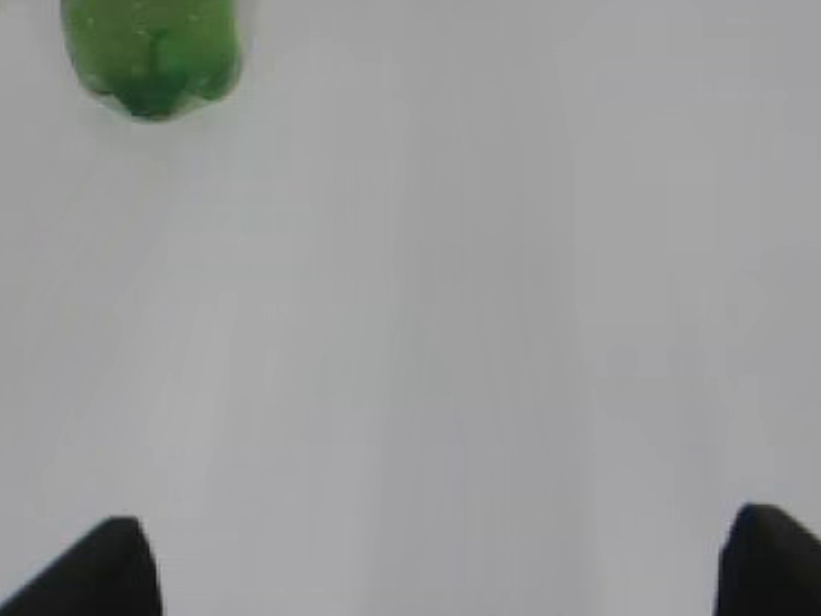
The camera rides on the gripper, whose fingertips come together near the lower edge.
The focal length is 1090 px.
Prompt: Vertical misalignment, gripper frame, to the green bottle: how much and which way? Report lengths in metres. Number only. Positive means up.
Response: 0.038

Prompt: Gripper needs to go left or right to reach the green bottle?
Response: left

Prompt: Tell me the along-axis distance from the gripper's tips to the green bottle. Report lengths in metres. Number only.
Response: 0.223

